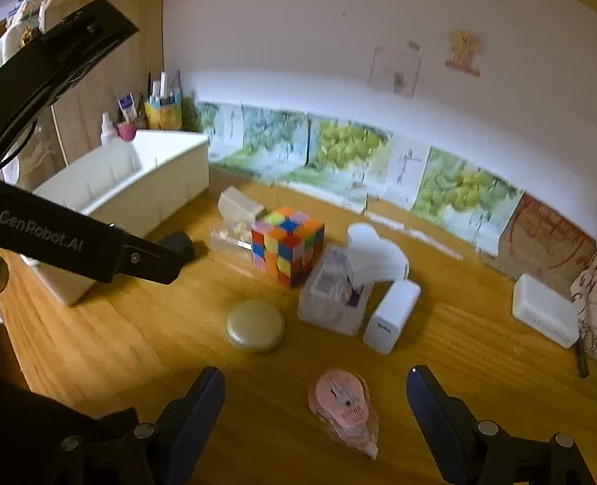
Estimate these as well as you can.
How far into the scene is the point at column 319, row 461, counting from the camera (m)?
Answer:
Roughly 0.165 m from the viewpoint.
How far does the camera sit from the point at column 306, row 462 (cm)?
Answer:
16.5 cm from the camera.
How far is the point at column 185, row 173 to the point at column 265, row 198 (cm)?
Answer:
Estimated: 12.4 cm.
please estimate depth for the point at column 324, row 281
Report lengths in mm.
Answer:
259 mm, roughly.
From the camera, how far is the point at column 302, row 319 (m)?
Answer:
The point at column 302, row 319 sits about 0.260 m away.
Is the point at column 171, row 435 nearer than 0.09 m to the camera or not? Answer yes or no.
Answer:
Yes
